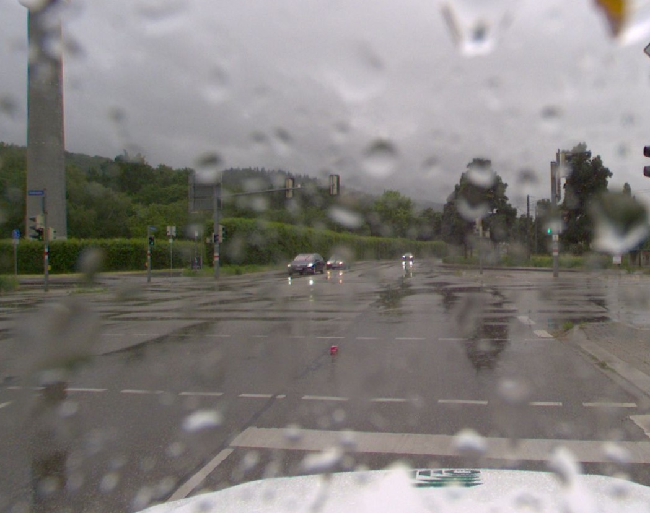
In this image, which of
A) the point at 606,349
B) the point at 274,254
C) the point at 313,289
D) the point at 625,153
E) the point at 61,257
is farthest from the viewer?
the point at 274,254

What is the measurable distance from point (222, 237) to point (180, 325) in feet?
91.6

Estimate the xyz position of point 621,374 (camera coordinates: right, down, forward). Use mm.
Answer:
(3449, 1354, 6530)

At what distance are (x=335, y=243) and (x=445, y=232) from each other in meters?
18.6

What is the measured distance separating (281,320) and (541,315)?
5582 millimetres

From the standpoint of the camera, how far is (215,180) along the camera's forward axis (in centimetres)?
4064

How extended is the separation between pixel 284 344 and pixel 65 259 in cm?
4436

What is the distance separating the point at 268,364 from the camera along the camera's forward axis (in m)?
8.18

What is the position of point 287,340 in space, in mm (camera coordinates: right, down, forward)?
(-527, 1384, 10342)

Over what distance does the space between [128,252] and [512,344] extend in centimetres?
4720

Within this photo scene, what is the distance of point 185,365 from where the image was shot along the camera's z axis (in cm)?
830

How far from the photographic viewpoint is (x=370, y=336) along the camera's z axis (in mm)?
10313

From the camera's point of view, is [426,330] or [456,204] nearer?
[426,330]

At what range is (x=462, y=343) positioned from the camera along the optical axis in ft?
30.2

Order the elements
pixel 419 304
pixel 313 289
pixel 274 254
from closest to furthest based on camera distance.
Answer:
pixel 419 304, pixel 313 289, pixel 274 254

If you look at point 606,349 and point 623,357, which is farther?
point 606,349

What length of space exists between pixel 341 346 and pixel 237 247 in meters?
42.2

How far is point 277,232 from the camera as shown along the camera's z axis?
54.4 metres

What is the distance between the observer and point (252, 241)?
169 feet

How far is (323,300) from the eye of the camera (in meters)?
18.5

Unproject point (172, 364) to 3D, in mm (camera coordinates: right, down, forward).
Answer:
(-1939, 1415, 8515)

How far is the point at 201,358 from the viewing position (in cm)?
886

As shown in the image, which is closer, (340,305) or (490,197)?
(340,305)
